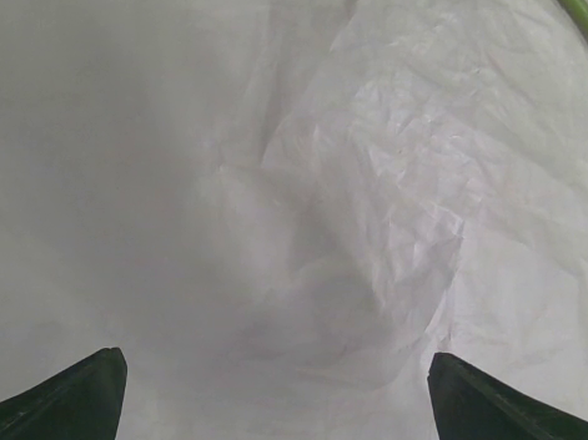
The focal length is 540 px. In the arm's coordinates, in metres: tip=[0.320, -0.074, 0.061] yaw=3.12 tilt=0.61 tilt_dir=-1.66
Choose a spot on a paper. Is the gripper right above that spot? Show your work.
Paper: pixel (282, 187)
Spot straight below the gripper: (274, 311)
Gap right in the image ≈ 0.002 m
Gap up in the image ≈ 0.044 m
Image right, in the arm's axes = (cos(yaw), sin(yaw)) = (cos(3.12), sin(3.12)) = (-1.000, 0.022)
Image up, in the arm's axes = (-sin(yaw), cos(yaw)) = (-0.022, -1.000)
Move = gap right × image right + gap up × image up = 0.002 × (-1.000, 0.022) + 0.044 × (-0.022, -1.000) = (-0.003, -0.044) m
New position = tip + move = (0.320, -0.074) + (-0.003, -0.044) = (0.317, -0.118) m
Distance to move = √((-0.003)² + (-0.044)²) = 0.044 m
Lined up (within 0.02 m)? 0.044 ≥ 0.02, so no
